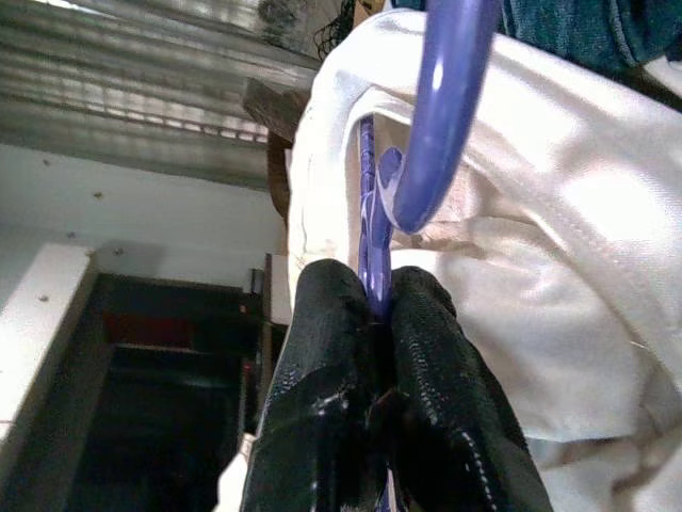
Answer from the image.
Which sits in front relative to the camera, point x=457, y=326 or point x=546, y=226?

Point x=457, y=326

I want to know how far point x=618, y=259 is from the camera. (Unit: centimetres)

10.0 centimeters

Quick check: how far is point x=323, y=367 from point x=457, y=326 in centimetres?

2.6 centimeters

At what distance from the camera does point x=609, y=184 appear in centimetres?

10.4 centimeters

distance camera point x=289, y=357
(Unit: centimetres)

6.7 centimeters

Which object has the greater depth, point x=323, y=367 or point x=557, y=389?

Point x=557, y=389

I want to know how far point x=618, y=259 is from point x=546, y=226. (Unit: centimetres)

1.9 centimeters

